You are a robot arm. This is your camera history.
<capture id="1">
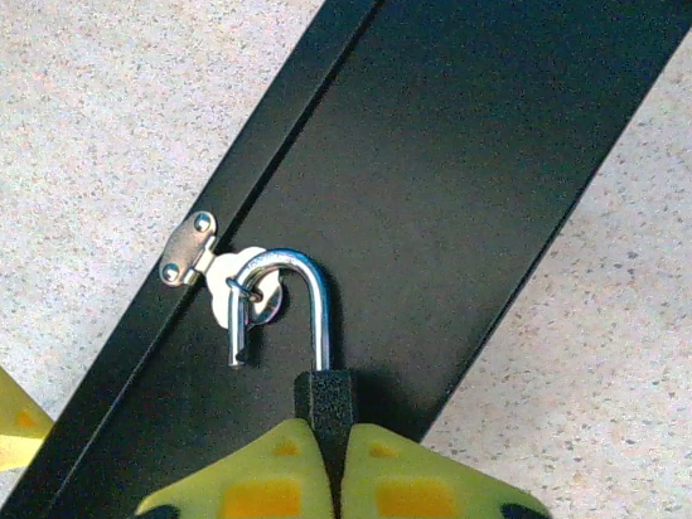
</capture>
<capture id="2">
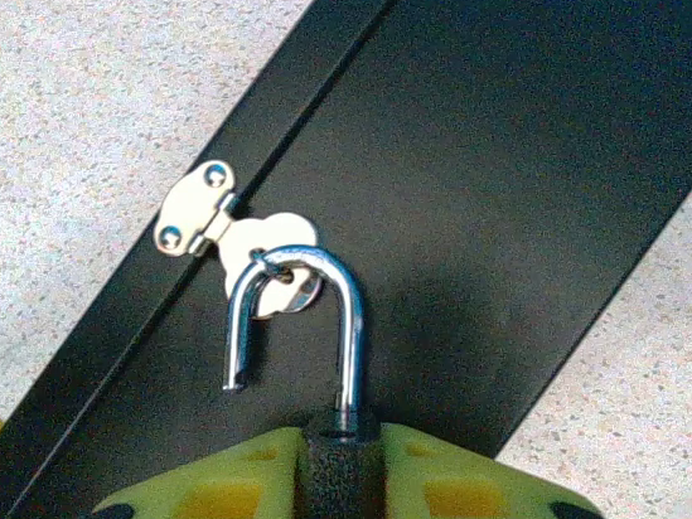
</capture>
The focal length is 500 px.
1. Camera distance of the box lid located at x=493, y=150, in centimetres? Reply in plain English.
I'd estimate 10.0 cm.
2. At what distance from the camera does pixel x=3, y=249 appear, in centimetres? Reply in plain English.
That's 32.3 cm.
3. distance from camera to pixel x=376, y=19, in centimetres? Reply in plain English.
Maybe 10.6 cm.
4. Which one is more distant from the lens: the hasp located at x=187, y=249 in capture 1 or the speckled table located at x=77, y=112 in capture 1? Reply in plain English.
The speckled table is further away.
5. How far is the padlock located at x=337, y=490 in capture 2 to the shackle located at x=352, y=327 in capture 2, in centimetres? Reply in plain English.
It comes to 3.2 cm.
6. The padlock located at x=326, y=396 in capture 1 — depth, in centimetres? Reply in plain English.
Its depth is about 9.2 cm.
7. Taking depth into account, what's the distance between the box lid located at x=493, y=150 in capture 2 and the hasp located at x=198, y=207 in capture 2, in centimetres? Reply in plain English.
Around 6.2 cm, point to point.
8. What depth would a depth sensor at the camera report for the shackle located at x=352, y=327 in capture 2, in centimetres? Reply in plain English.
9.4 cm.
